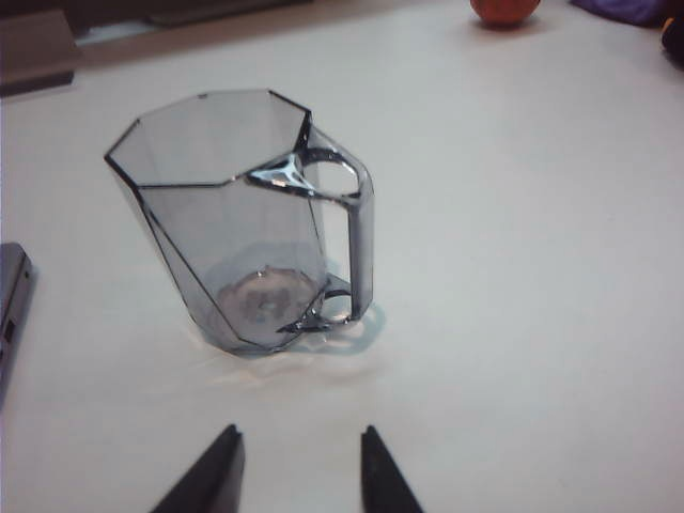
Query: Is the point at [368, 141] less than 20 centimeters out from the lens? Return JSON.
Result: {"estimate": false}
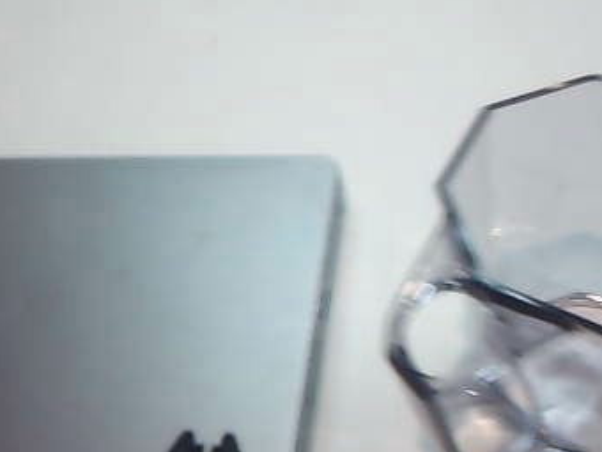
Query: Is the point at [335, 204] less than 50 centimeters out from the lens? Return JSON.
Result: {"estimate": true}
